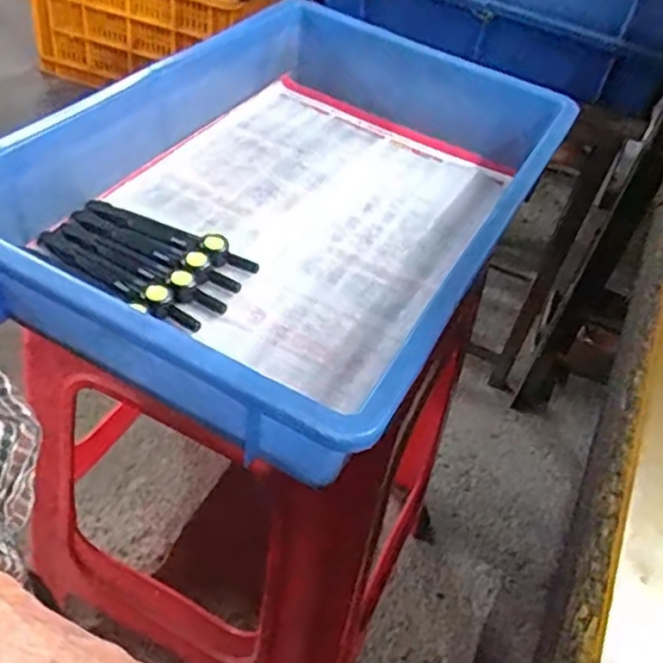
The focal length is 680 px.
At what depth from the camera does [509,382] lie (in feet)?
3.609

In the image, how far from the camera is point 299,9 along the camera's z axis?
0.669m

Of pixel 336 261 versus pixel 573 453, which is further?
pixel 573 453

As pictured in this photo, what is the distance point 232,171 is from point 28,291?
248 millimetres

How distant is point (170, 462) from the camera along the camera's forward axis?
900 millimetres

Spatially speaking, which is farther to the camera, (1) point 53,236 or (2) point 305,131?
(2) point 305,131

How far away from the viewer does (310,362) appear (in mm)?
425

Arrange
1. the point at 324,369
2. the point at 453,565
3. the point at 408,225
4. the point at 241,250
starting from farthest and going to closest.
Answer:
the point at 453,565 → the point at 408,225 → the point at 241,250 → the point at 324,369

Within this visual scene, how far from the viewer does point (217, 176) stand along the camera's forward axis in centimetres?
55.6

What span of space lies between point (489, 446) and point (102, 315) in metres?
0.780

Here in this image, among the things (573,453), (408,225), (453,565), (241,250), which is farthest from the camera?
(573,453)

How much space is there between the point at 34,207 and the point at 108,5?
133.4 centimetres

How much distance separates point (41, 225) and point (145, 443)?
0.496 m

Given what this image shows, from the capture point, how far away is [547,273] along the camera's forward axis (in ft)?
4.050

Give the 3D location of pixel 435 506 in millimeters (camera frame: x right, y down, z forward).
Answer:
(143, 241, 940)

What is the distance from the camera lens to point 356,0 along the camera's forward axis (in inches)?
33.59

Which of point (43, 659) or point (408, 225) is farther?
point (408, 225)

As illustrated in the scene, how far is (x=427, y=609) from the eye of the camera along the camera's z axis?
32.59 inches

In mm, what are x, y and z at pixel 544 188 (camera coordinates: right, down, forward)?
(463, -310, 1488)

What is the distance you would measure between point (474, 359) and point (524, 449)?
157 mm

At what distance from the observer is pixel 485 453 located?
39.43 inches

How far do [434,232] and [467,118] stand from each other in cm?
17.5

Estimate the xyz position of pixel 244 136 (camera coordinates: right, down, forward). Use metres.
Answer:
(-0.076, -0.171, 0.599)
